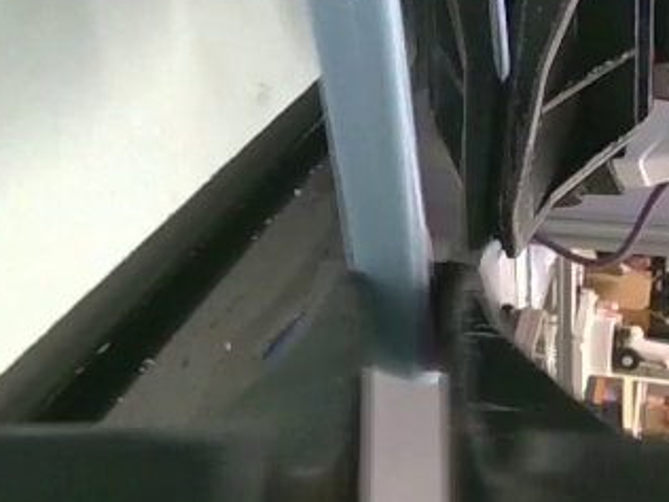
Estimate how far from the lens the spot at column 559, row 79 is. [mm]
206mm
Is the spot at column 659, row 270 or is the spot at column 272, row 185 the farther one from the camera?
the spot at column 659, row 270
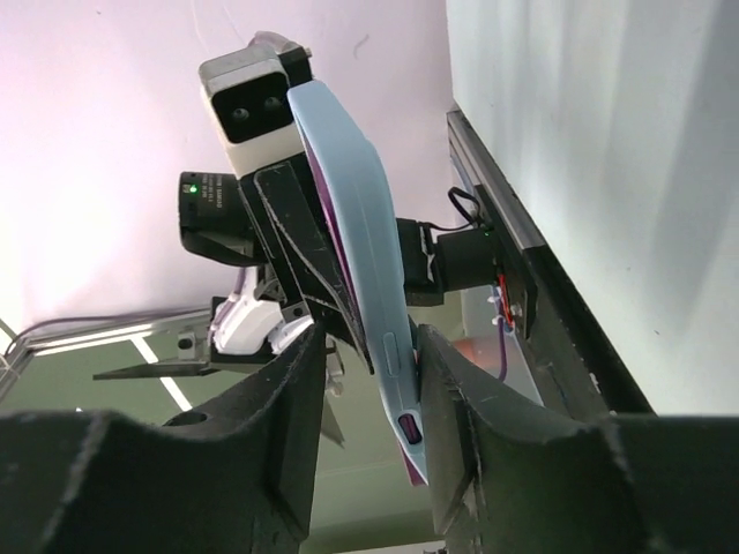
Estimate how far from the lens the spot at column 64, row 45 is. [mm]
597mm
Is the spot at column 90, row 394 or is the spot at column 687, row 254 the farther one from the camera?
the spot at column 90, row 394
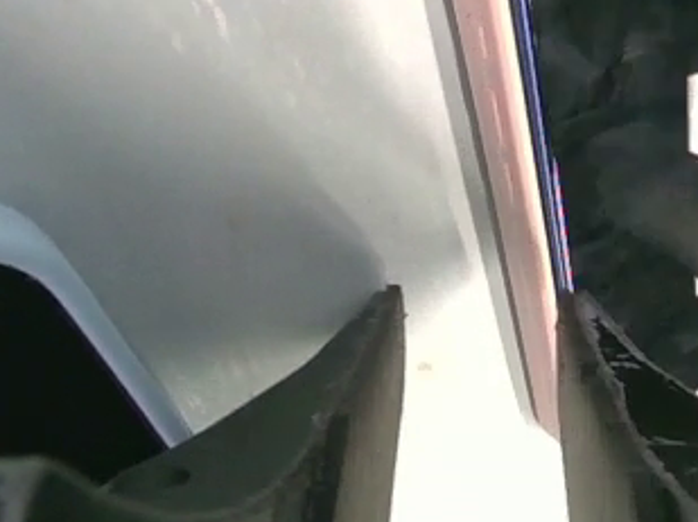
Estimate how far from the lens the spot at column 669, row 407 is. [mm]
90mm
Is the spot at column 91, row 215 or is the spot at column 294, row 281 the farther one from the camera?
the spot at column 294, row 281
